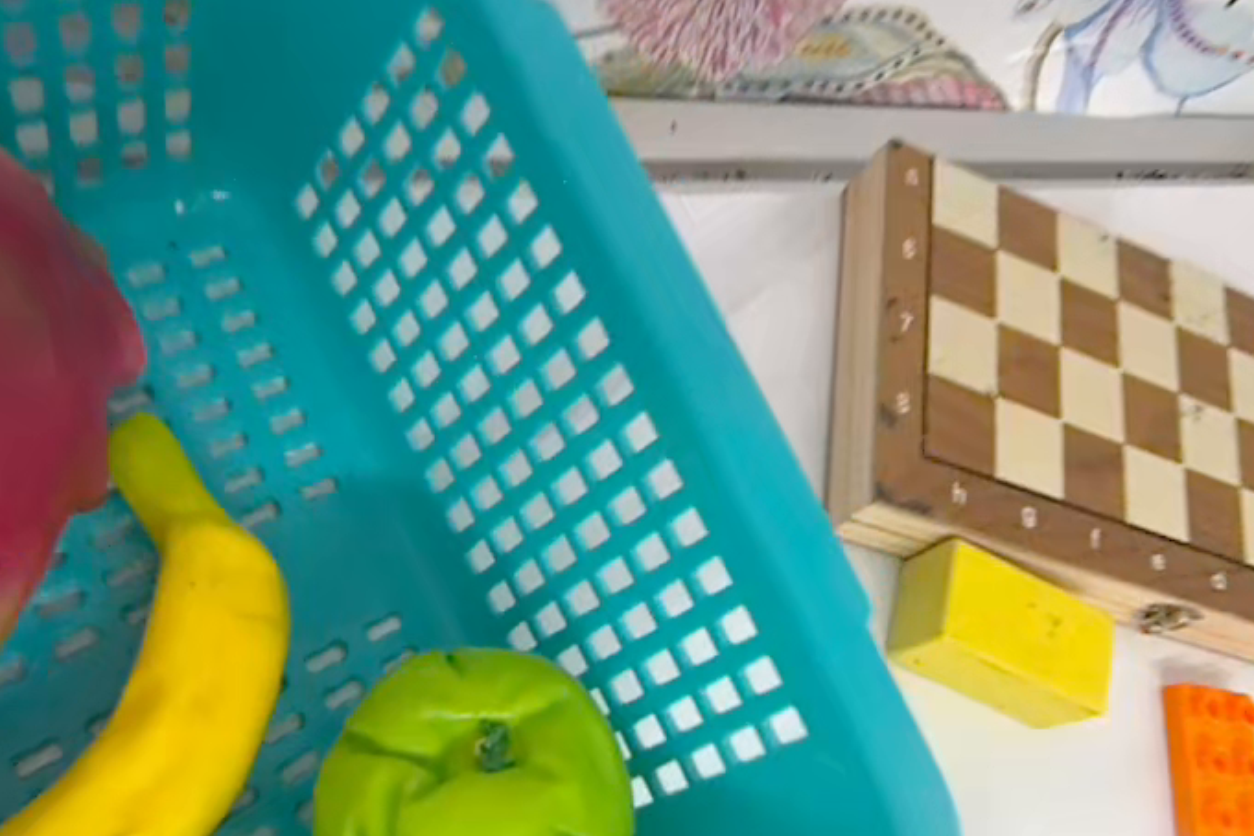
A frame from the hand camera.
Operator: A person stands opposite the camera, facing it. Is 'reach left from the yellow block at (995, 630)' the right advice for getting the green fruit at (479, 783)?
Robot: no
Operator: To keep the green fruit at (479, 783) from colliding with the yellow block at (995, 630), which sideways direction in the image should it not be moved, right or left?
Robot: right
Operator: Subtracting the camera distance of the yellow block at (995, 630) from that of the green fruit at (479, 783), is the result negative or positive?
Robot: negative
